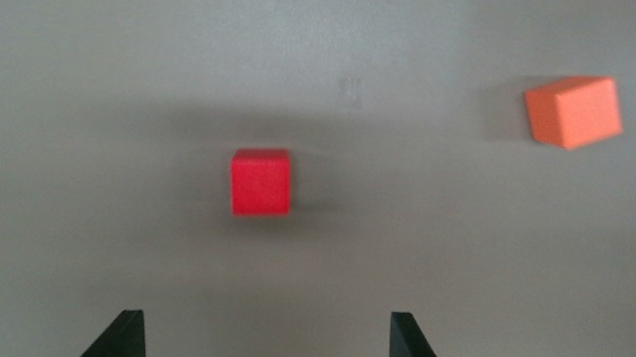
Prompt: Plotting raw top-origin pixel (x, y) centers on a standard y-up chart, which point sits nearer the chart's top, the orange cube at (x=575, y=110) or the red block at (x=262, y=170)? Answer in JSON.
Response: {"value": "the red block"}

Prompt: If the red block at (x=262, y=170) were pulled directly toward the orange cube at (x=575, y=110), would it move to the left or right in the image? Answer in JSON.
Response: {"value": "right"}

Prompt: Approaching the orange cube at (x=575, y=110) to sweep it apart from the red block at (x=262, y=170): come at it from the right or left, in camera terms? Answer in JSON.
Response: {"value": "left"}

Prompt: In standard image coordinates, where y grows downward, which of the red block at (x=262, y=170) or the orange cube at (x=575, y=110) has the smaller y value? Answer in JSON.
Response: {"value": "the orange cube"}

